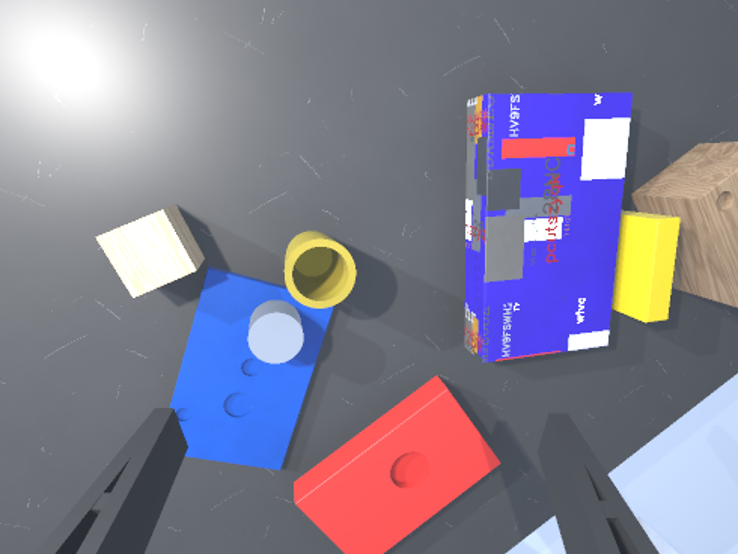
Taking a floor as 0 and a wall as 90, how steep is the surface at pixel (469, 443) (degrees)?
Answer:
0
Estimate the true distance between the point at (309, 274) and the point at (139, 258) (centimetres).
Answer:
11.7
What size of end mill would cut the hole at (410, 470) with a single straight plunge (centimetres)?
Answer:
3.6
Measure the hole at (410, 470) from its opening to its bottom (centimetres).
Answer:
0.9
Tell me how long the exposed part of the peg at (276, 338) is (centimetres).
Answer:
3.3
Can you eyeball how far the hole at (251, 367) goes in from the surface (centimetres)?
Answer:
0.3
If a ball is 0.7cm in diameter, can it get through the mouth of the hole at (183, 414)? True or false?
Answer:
True.
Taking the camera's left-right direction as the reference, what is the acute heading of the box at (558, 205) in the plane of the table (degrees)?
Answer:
87
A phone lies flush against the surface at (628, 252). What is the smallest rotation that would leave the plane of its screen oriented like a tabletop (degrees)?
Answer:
90
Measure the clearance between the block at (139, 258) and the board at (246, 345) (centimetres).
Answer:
0.6
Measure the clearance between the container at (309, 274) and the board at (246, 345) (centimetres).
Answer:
0.8
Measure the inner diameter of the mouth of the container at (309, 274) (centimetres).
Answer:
3.6
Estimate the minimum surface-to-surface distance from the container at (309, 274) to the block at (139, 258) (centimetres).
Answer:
5.6
